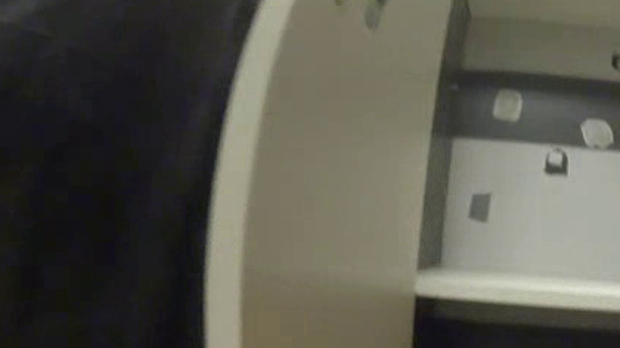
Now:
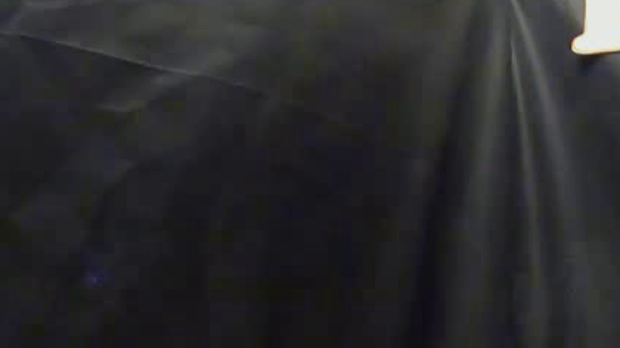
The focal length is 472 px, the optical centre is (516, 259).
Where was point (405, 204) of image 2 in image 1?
[170, 151]
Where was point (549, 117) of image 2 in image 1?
hidden
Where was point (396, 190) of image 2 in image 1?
[162, 137]
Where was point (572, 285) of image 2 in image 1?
hidden
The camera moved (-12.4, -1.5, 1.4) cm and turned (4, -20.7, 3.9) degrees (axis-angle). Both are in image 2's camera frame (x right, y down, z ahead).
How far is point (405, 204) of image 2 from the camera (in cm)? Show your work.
Same point in image 1: (170, 151)
Lens distortion: too large to triangulate
Depth ≈ 67.1 cm
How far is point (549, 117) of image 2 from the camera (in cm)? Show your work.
Same point in image 1: hidden, so can't triangulate
Depth ≈ 97.9 cm
